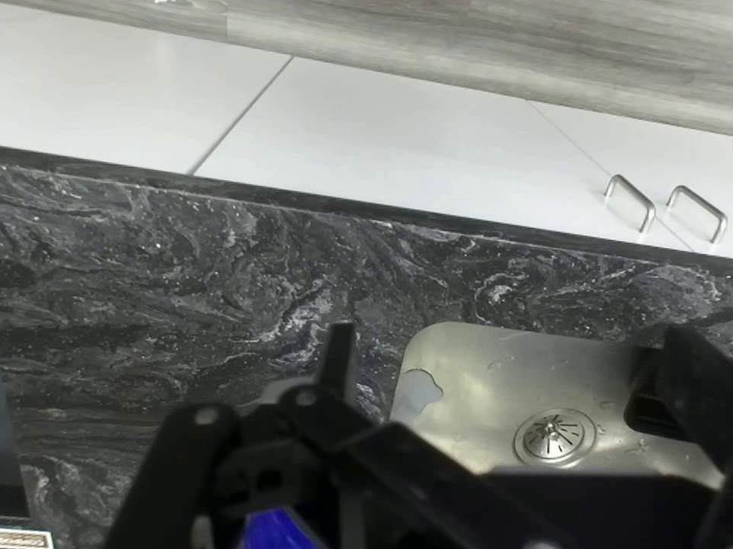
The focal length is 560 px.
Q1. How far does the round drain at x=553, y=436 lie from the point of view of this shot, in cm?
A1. 78.6 cm.

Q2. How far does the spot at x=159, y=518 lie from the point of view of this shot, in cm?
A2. 8.5 cm.

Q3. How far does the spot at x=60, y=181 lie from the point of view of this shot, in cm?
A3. 44.1 cm.

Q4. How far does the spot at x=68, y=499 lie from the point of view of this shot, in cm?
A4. 62.9 cm.

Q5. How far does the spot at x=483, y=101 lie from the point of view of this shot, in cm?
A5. 104.6 cm.

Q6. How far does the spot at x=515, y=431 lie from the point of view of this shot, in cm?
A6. 77.9 cm.

